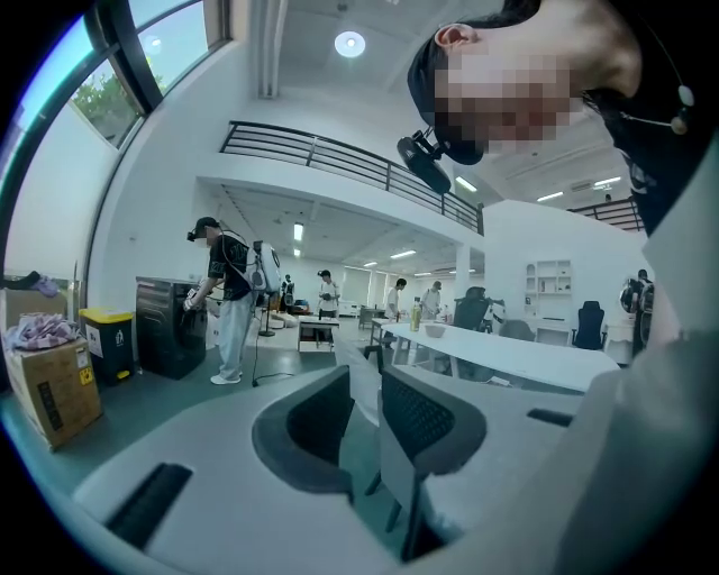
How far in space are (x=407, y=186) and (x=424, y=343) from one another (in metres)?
3.349

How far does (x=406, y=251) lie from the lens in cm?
477.9

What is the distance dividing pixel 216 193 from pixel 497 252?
595.2 centimetres

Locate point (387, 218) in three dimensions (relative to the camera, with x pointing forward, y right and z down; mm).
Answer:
(2835, 440, -1176)

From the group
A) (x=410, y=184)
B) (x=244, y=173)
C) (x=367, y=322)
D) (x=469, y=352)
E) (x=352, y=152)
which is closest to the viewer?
(x=469, y=352)

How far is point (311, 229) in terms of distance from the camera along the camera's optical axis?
416.5 cm

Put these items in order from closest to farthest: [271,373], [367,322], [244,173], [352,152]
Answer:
[271,373] → [244,173] → [352,152] → [367,322]

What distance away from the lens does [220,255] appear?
109.3 cm

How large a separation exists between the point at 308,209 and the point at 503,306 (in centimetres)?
455.9

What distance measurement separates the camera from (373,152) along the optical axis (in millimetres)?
2816

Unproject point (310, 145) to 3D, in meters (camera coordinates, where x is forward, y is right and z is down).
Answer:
(2.341, -0.870, -2.388)

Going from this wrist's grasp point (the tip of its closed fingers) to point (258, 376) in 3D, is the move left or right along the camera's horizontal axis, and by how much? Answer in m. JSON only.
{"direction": "left", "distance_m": 1.019}

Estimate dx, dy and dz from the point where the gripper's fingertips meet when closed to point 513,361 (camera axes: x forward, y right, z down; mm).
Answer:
(356, 547, 223)

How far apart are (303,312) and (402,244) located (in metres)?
4.173

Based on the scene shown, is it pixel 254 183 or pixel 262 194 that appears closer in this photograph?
pixel 254 183

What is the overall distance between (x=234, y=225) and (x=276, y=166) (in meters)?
2.451

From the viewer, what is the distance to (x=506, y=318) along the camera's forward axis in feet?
9.697

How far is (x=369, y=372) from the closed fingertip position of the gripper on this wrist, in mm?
478

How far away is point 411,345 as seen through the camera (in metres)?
2.921

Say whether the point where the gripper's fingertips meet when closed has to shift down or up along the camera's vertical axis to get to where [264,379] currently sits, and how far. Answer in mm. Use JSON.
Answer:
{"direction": "down", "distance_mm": 849}

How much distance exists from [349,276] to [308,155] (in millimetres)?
4658

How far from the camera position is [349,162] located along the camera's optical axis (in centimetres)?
259.7

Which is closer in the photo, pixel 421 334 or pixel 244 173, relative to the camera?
pixel 421 334

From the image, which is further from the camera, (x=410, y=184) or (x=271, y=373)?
(x=410, y=184)

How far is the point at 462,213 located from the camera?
144.21 inches

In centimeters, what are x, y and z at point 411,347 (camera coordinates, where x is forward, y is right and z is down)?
(291.8, 90.6, 113.0)

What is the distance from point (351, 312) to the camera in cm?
642.7
